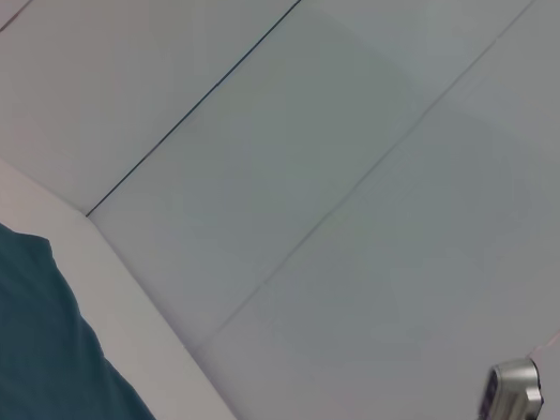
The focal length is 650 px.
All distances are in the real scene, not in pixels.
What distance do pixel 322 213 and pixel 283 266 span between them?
10.8cm

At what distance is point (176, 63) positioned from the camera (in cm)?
118.4

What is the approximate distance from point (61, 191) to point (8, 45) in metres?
0.30

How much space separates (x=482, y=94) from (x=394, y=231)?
0.26 metres

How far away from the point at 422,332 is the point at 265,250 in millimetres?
299

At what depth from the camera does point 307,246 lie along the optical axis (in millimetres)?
1063

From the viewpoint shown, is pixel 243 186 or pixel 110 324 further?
pixel 243 186

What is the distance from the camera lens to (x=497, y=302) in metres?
0.90

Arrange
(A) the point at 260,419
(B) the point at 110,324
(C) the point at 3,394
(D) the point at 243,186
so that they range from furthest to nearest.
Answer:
(D) the point at 243,186, (A) the point at 260,419, (B) the point at 110,324, (C) the point at 3,394

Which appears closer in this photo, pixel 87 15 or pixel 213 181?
pixel 87 15

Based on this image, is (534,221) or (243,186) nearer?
(534,221)

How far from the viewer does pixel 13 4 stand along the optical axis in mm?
953

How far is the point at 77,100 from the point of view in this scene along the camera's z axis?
1105 mm

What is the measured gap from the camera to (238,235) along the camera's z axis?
1127 mm

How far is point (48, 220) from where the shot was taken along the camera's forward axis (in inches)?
39.43

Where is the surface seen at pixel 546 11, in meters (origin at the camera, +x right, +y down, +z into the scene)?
(0.427, -0.319, 1.050)

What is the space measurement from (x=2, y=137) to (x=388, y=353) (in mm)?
691

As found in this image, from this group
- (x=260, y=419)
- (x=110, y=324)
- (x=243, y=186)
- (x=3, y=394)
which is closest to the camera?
(x=3, y=394)

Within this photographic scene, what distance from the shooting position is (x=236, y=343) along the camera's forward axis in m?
1.04

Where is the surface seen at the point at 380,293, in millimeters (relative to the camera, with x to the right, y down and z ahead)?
(151, 124, 980)

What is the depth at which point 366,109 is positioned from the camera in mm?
1118

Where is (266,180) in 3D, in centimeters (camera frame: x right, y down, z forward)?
(-2.5, -5.2, 114.6)

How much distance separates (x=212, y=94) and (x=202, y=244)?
30.8 centimetres
